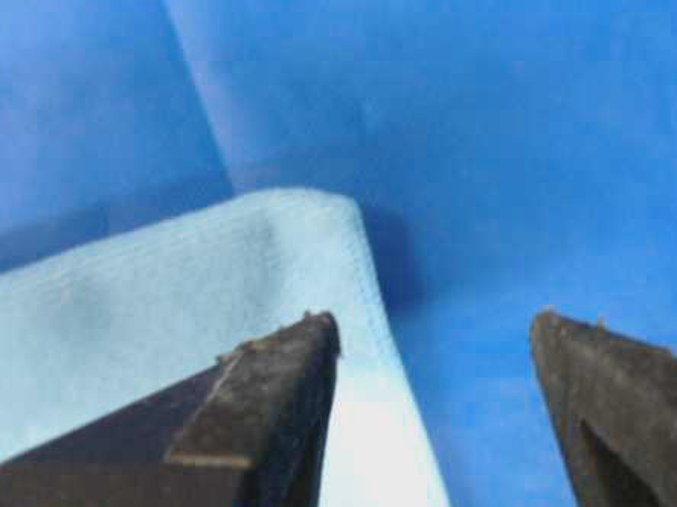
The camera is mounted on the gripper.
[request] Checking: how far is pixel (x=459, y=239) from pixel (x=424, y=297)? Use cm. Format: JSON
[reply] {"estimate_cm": 1.8}
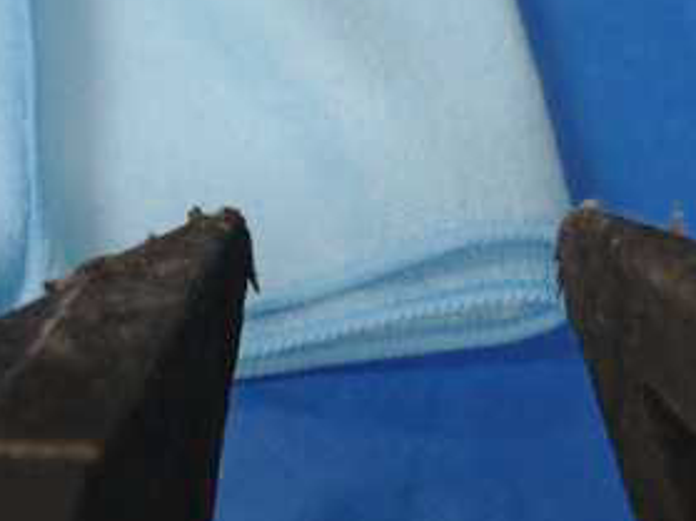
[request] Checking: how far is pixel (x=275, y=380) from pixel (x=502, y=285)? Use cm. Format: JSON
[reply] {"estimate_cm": 5.3}
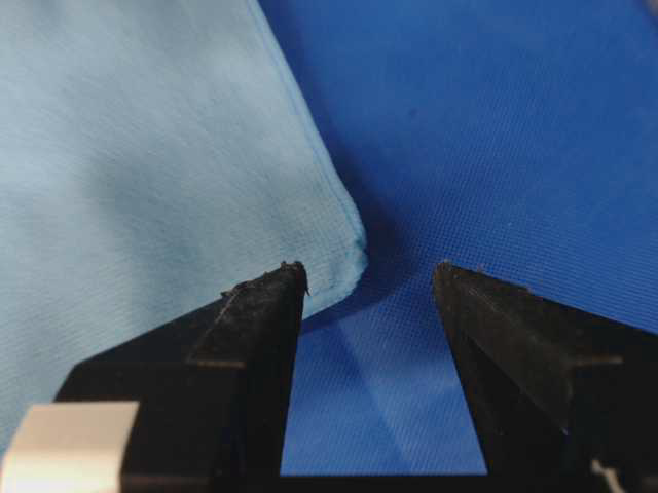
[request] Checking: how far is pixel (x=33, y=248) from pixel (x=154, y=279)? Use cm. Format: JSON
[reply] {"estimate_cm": 3.8}
